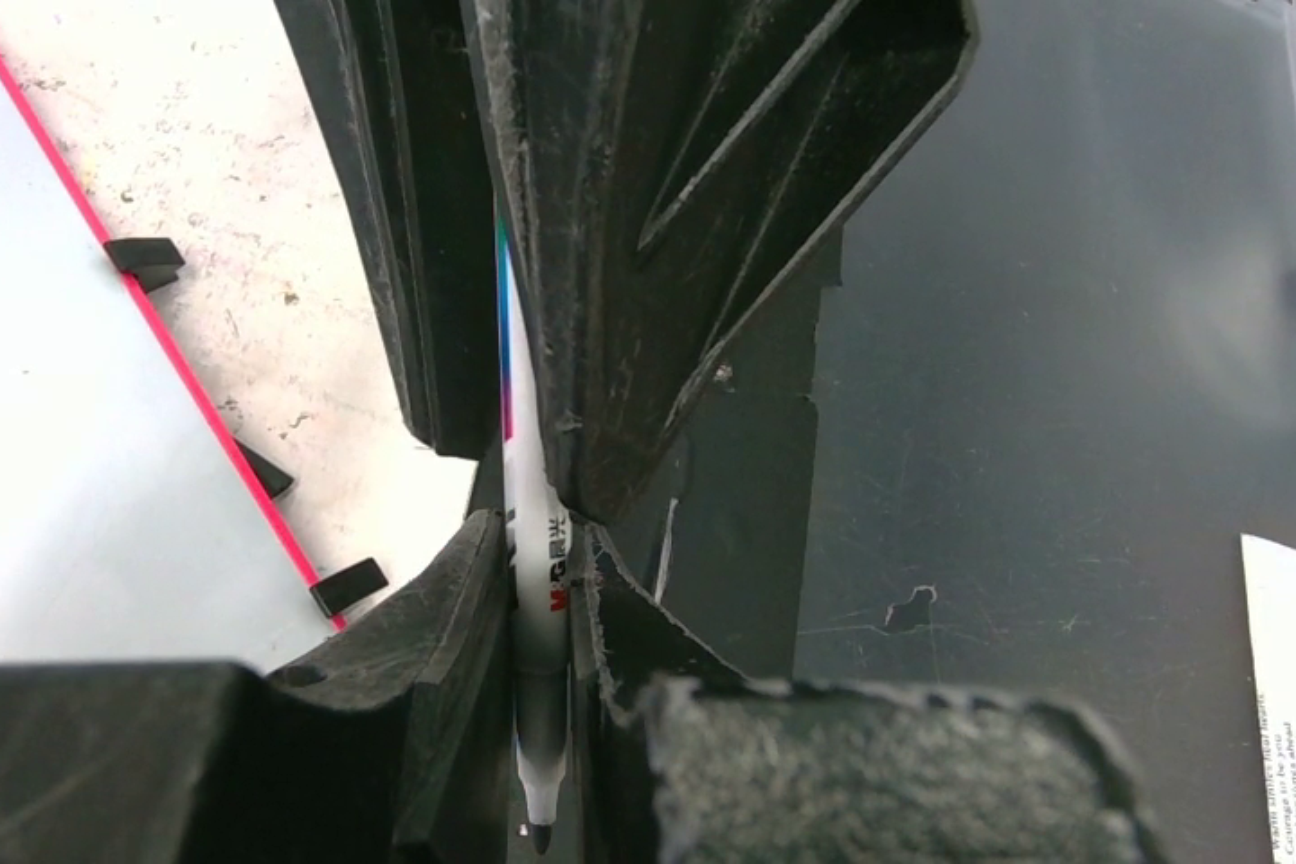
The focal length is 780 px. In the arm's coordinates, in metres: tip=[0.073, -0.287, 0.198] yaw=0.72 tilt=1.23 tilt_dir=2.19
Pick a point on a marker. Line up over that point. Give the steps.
Marker: at (537, 585)
Spot straight below the gripper: (539, 530)
Gap right in the picture ≈ -0.007 m
Gap up in the picture ≈ -0.015 m
Picture right, in the arm's axes = (cos(yaw), sin(yaw)) = (cos(0.72), sin(0.72)) = (0.752, 0.659)
Picture up, in the arm's axes = (-sin(yaw), cos(yaw)) = (-0.659, 0.752)
Move = gap right × picture right + gap up × picture up = -0.007 × (0.752, 0.659) + (-0.015) × (-0.659, 0.752) = (0.005, -0.016) m
Target = tip + move = (0.073, -0.287) + (0.005, -0.016) = (0.078, -0.303) m
Length of the move = √(0.005² + (-0.016)²) = 0.017 m
Lined up to begin with (within 0.02 m)? 0.017 < 0.02, so yes
